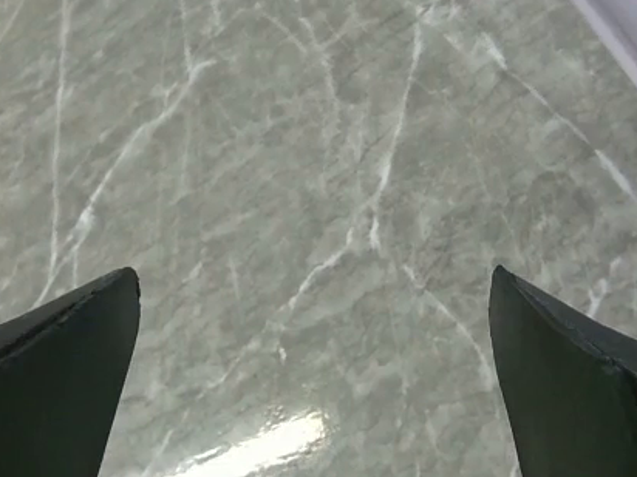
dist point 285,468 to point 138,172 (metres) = 0.232
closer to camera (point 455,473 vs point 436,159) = point 455,473
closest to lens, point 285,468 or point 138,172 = point 285,468
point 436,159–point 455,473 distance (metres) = 0.182
